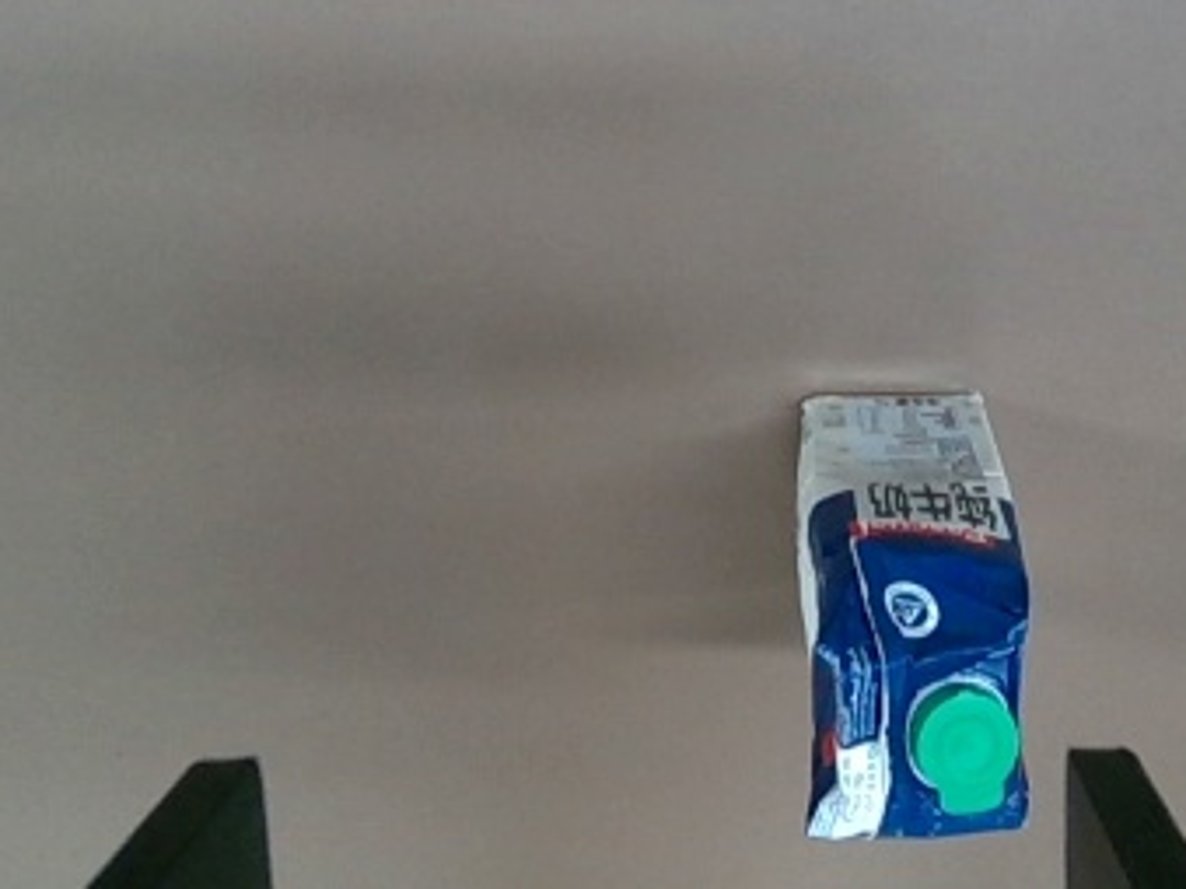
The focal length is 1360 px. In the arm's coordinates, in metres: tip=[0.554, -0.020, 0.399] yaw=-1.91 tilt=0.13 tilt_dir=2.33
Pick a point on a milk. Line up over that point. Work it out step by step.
Milk: at (911, 621)
Spot straight below the gripper: (778, 201)
Offset right in the picture ≈ 0.045 m
Offset up in the picture ≈ -0.093 m
Picture right, in the arm's axes = (cos(yaw), sin(yaw)) = (cos(-1.91), sin(-1.91)) = (-0.333, -0.943)
Picture up, in the arm's axes = (-sin(yaw), cos(yaw)) = (0.943, -0.333)
Move = offset right · picture right + offset up · picture up = 0.045 · (-0.333, -0.943) + (-0.093) · (0.943, -0.333) = (-0.103, -0.011) m
Goal = tip + move = (0.554, -0.020) + (-0.103, -0.011) = (0.451, -0.031) m
Length of the move = √((-0.103)² + (-0.011)²) = 0.104 m
Lined up before the move (within 0.02 m)? 0.104 ≥ 0.02, so no
